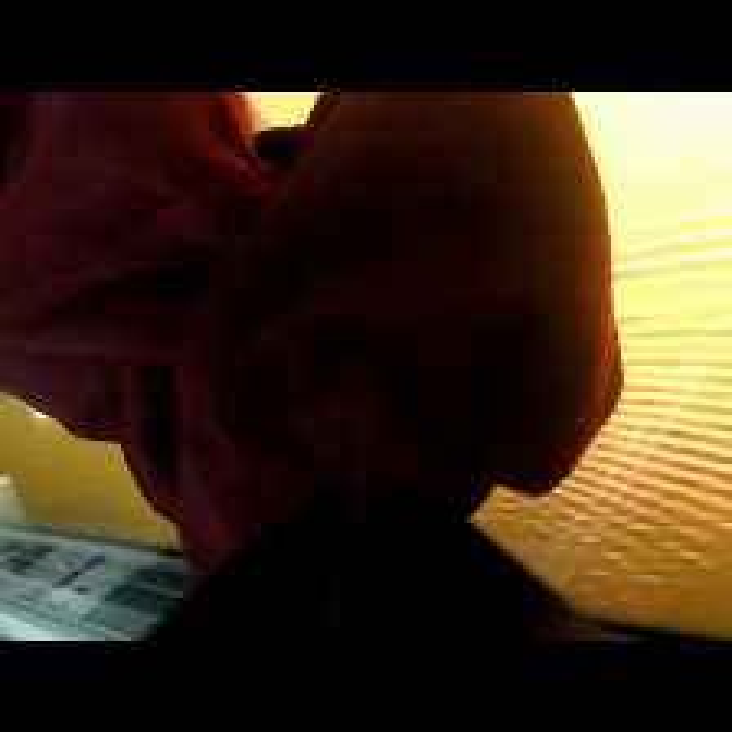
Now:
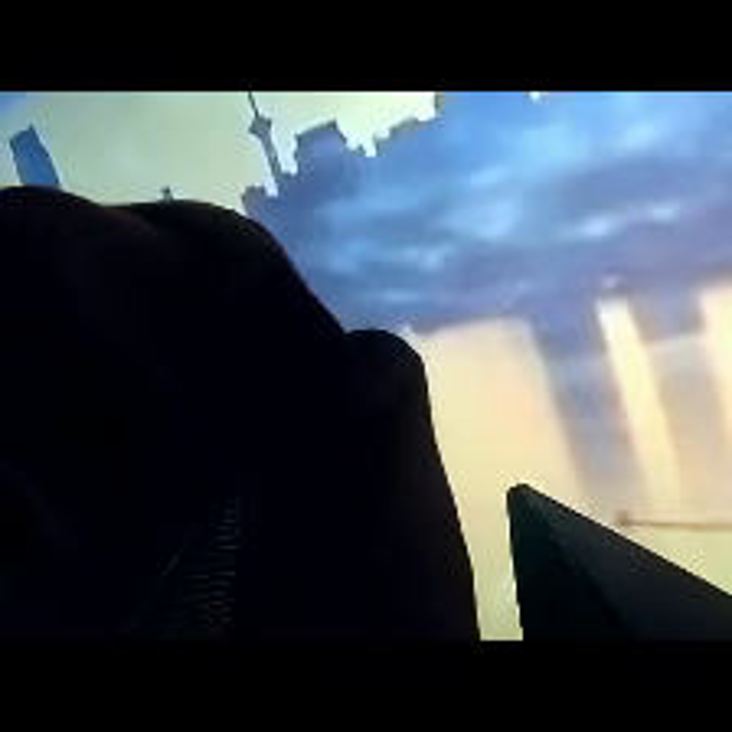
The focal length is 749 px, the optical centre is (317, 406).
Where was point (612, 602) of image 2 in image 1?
on the gripper
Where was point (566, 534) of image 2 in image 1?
on the gripper
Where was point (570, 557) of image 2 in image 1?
on the gripper
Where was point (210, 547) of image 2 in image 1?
on the gripper
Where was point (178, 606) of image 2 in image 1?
on the gripper
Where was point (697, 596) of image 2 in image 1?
on the gripper
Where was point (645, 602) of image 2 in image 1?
on the gripper
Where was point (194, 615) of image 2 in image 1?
on the gripper
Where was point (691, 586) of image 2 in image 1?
on the gripper
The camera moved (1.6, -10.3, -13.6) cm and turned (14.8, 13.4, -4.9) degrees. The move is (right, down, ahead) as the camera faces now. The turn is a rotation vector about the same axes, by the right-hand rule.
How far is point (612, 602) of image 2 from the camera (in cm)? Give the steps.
Same point in image 1: it moves with the camera, so can't triangulate
Depth ≈ 11.6 cm
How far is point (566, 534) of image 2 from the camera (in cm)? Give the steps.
Same point in image 1: it moves with the camera, so can't triangulate
Depth ≈ 14.1 cm
